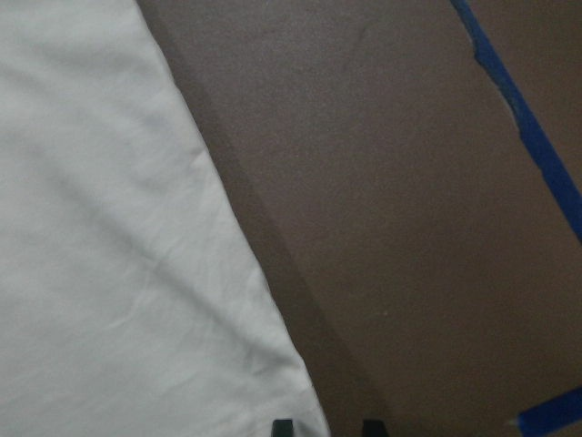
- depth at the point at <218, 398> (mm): 162
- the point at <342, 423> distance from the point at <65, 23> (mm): 220
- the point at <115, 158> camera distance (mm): 186
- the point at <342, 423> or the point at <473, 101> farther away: point at <473, 101>
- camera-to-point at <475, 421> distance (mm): 156
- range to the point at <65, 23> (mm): 203
